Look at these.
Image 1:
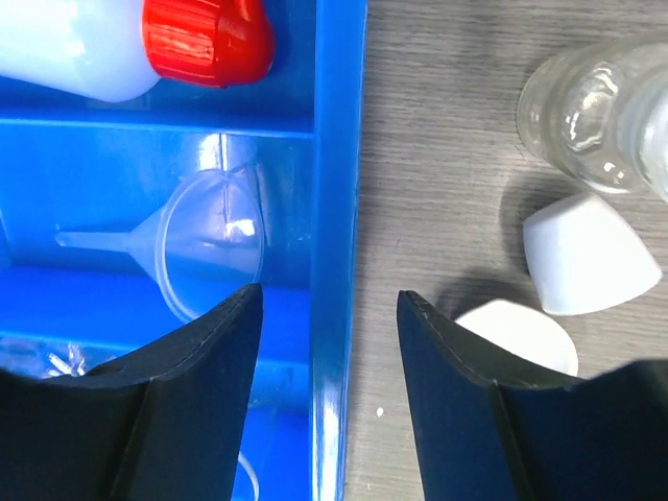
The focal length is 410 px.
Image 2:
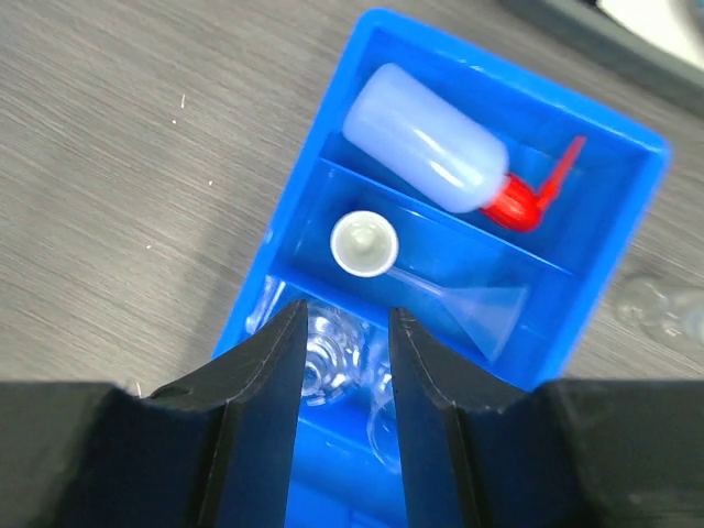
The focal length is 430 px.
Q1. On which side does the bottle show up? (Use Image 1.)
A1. right

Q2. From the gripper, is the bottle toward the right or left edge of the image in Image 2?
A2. right

